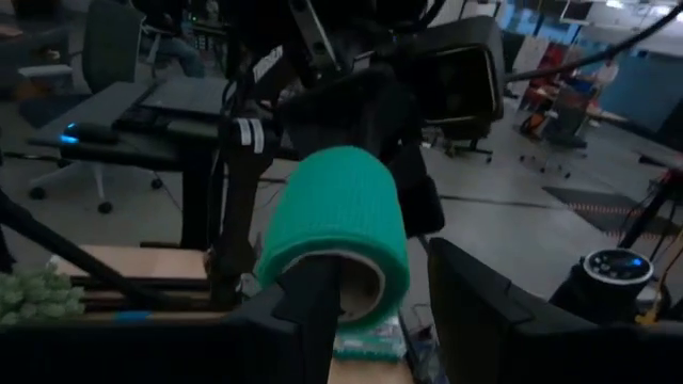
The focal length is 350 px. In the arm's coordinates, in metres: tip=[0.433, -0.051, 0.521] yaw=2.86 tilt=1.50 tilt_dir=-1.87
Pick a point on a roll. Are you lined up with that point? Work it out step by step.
Roll: at (336, 230)
Going straight down, the gripper lands at: (377, 252)
Offset right in the image ≈ -0.015 m
Offset up in the image ≈ -0.012 m (measured parallel to the ground, though from here the point appears above the landing spot)
Image right, in the arm's axes = (cos(yaw), sin(yaw)) = (cos(2.86), sin(2.86)) = (-0.961, 0.278)
Image up, in the arm's axes = (-sin(yaw), cos(yaw)) = (-0.278, -0.961)
Move = offset right × image right + offset up × image up = -0.015 × (-0.961, 0.278) + (-0.012) × (-0.278, -0.961) = (0.018, 0.007) m
New position = tip + move = (0.433, -0.051) + (0.018, 0.007) = (0.451, -0.044) m
Distance to move = √(0.018² + 0.007²) = 0.019 m
Lined up (within 0.02 m)? 0.019 < 0.02, so yes
